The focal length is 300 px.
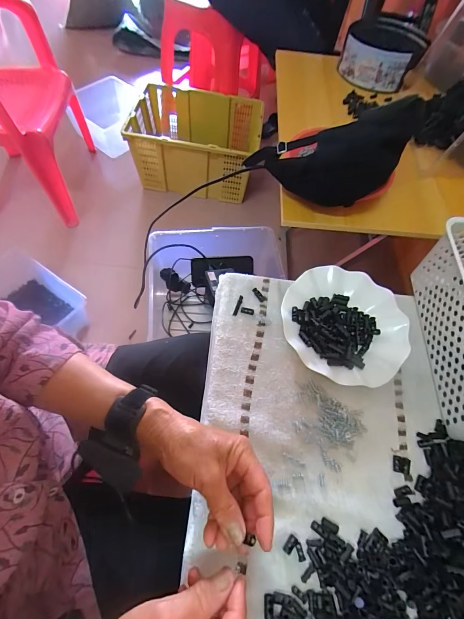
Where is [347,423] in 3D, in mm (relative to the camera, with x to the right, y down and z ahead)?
(147, 145, 384)

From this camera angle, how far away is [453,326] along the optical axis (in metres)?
0.396

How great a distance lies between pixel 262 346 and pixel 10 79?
53.12 inches

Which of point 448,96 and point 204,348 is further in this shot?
point 448,96

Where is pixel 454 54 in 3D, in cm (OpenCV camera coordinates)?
(57.7, -66.1, 78.2)

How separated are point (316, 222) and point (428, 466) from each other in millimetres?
389

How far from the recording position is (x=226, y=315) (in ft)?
1.471

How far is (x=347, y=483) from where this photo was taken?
1.176 ft

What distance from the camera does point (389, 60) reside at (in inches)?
26.73

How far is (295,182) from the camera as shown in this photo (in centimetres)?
50.3

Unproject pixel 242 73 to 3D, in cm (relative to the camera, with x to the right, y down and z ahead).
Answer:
(5.4, -127.1, 161.8)

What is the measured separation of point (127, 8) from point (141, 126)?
1.172 m

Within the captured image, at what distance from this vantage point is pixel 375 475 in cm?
36.5

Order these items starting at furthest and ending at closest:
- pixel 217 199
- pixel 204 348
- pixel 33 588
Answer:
1. pixel 217 199
2. pixel 204 348
3. pixel 33 588

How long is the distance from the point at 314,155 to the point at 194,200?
0.877m

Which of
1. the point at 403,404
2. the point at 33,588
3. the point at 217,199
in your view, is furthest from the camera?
the point at 217,199

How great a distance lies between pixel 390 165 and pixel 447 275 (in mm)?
188

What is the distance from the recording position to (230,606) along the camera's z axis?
0.800 feet

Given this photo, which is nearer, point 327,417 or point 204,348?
point 327,417

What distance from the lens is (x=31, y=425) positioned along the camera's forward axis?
0.316m

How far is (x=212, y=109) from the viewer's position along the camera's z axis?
1.266 m

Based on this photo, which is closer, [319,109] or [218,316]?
[218,316]

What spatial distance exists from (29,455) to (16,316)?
0.477ft
